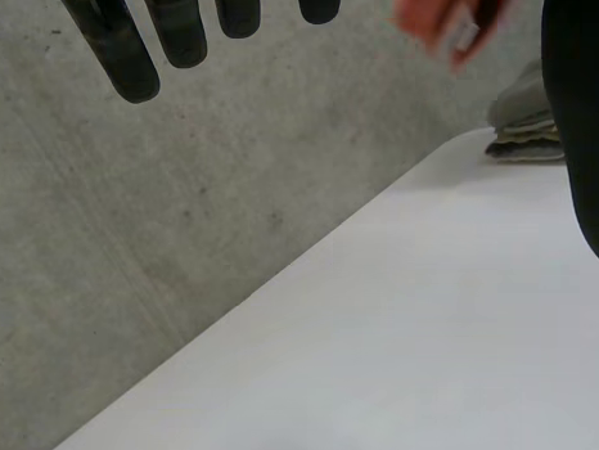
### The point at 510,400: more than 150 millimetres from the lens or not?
Yes.

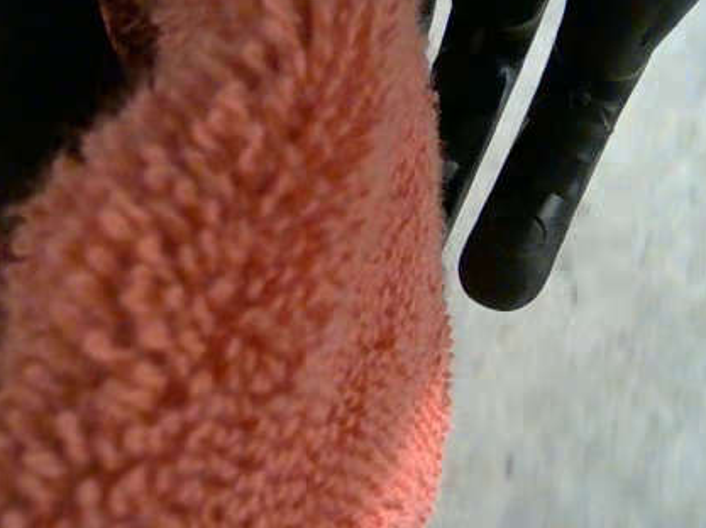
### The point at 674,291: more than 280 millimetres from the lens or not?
Yes.

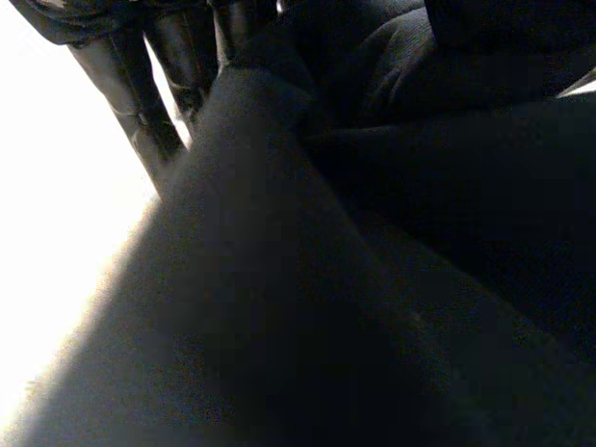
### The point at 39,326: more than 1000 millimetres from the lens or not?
No.

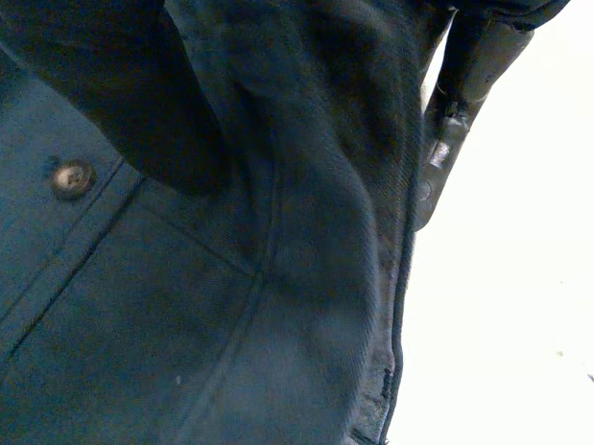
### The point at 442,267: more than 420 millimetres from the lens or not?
Yes.

